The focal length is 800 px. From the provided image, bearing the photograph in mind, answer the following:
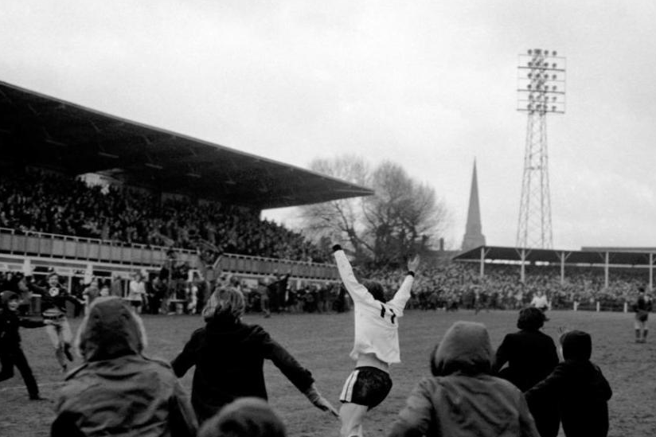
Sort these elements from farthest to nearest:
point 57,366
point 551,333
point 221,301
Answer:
point 551,333
point 57,366
point 221,301

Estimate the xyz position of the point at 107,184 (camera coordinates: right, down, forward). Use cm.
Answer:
(-1267, -197, 4640)

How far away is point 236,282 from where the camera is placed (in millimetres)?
31057

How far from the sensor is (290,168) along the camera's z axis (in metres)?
46.8

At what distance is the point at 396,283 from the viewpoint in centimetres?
5697

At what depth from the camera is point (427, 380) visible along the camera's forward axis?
3.67m

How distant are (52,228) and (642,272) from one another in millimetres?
61259

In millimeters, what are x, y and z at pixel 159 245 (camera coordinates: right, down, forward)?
(-8226, 1321, 39520)

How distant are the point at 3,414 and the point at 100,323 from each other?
7350 mm

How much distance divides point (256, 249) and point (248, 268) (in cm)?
281

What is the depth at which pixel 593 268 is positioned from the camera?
252 feet

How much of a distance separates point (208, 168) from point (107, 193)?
6590mm

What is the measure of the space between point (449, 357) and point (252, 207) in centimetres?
5476

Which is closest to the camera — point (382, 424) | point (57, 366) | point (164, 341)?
point (382, 424)

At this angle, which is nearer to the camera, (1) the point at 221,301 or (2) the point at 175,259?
(1) the point at 221,301

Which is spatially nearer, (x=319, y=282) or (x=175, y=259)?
(x=175, y=259)

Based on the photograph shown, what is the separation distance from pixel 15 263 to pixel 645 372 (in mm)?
24175

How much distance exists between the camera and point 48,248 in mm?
33127

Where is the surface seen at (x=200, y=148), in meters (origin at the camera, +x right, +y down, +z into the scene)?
(-6.62, -3.63, 41.75)

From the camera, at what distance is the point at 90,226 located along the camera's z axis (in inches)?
1416

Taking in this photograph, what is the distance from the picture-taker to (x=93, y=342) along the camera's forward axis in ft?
11.6

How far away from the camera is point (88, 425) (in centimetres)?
341

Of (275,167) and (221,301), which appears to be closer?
(221,301)
